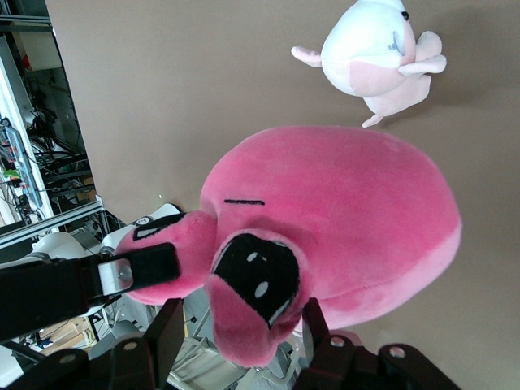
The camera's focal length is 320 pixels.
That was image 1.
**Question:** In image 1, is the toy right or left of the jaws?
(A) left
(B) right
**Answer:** B

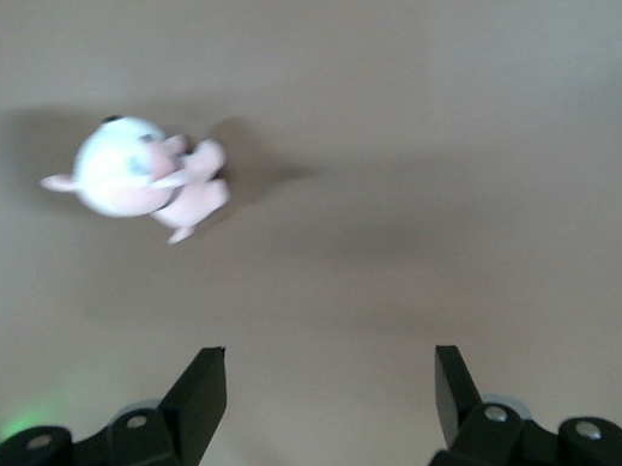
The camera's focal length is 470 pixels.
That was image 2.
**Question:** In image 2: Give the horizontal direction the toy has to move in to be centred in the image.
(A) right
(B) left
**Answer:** A

